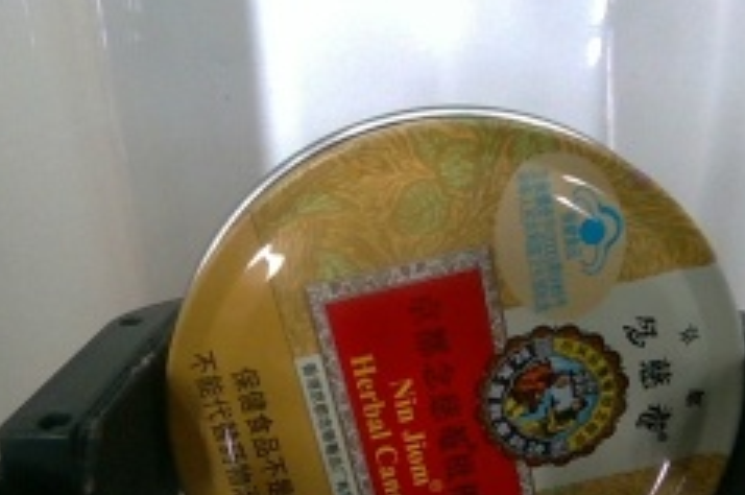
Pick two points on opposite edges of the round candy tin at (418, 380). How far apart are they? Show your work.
Physical span ≈ 6.9 cm
Endpoints: (170, 380), (740, 380)
Span in the image = 740 - 170 = 570 px
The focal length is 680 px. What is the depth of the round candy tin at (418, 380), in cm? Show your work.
Depth = focal length · physical span / span in the image = 680 · 6.9 / 570 = 8.2 cm
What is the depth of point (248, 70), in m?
0.149
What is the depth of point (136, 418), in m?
0.077
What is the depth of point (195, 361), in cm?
7.9
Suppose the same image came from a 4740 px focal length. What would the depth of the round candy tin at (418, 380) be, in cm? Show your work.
Depth = focal length · physical span / span in the image = 4740 · 6.9 / 570 = 57.4 cm
